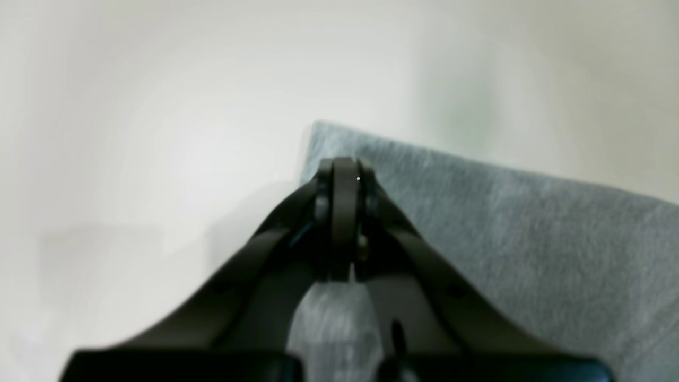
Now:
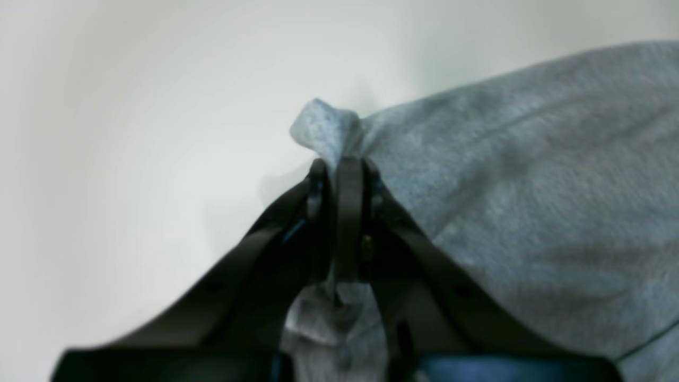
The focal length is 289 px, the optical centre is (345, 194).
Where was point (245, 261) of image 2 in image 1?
on the gripper
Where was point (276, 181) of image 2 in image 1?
hidden
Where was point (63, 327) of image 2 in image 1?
[63, 313]
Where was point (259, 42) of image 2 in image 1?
[350, 85]
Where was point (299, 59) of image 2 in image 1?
[383, 116]
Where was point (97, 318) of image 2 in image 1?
[101, 315]
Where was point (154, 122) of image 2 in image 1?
[223, 131]
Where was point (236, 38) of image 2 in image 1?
[330, 73]
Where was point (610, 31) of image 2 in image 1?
[662, 186]
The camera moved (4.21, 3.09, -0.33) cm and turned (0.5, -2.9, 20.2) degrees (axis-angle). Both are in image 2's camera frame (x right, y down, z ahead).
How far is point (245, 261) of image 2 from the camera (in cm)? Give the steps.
Same point in image 1: it moves with the camera, so can't triangulate
Depth ≈ 6.9 cm
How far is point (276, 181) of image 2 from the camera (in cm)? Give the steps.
Same point in image 1: hidden, so can't triangulate
Depth ≈ 16.1 cm
